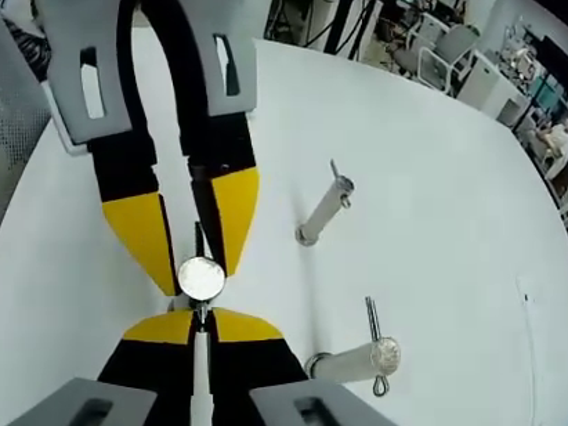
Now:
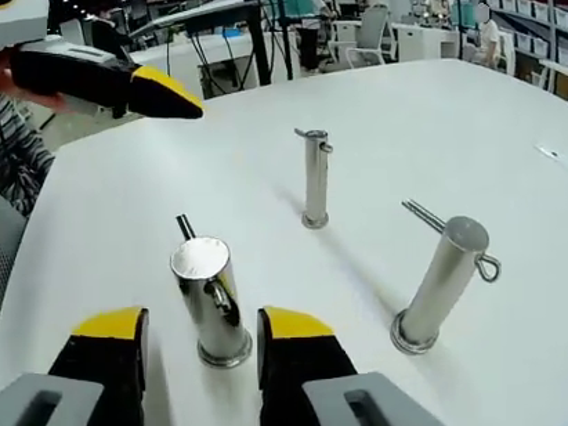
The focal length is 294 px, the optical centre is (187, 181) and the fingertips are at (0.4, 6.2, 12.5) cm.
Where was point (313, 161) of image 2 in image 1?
[330, 203]
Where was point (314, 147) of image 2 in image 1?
[336, 195]
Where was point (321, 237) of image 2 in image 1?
[303, 253]
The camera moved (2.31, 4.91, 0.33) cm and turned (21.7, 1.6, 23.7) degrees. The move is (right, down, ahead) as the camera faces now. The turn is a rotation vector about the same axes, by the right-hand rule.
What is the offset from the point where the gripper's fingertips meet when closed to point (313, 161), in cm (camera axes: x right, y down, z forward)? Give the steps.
Same point in image 1: (330, 203)
Lens distortion: significant, but it mostly cancels in the depth
Corrected for the turn = (330, 203) rotated by (-21.7, -1.6, -23.7) degrees = (349, 255)
Parallax in y = 255 − 161 = 94 px
Pixels from centre = 255 − 181 = 74 px
Depth = (focal length × move down − pixels from centre × move ahead) / parallax = (294 × 4.91 − 74 × 0.33) / 94 = (1443.54 − 24.42) / 94 = 1419.12 / 94 = 15.1 cm
Right of the camera ≈ 6.9 cm
Down from the camera ≈ -1.1 cm
From the fingertips = (right, down, depth) − fingertips = (6.9, -1.1, 15.1) − (0.4, 6.2, 12.5) = (6.5, -7.3, 2.6) cm
Between the fingers? no
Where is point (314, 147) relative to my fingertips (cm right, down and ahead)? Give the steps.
Same point in image 1: (336, 195)
Lens distortion: significant, but it mostly cancels in the depth
Corrected for the turn = (336, 195) rotated by (-21.7, -1.6, -23.7) degrees = (349, 245)
Parallax in y = 245 − 147 = 98 px
Pixels from centre = 245 − 181 = 64 px
Depth = (focal length × move down − pixels from centre × move ahead) / parallax = (294 × 4.91 − 64 × 0.33) / 98 = (1443.54 − 21.12) / 98 = 1422.42 / 98 = 14.5 cm
Right of the camera ≈ 6.7 cm
Down from the camera ≈ -1.8 cm
From the fingertips = (right, down, depth) − fingertips = (6.7, -1.8, 14.5) − (0.4, 6.2, 12.5) = (6.3, -8.0, 2.0) cm
Between the fingers? no
